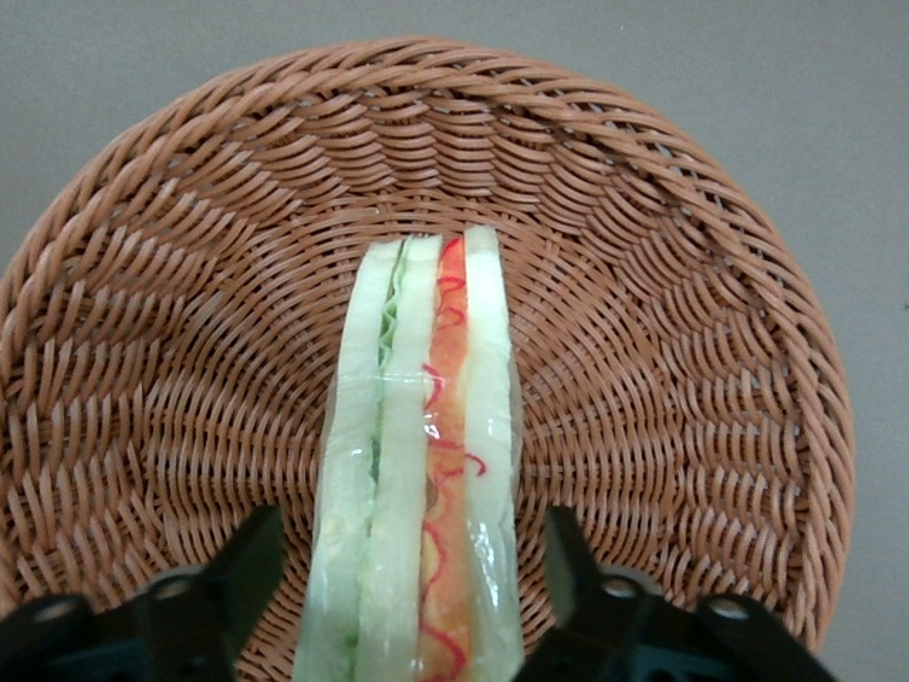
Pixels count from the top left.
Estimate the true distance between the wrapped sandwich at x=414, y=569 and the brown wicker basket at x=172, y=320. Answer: about 0.145 m
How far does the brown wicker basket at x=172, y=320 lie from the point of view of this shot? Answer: about 0.211 m
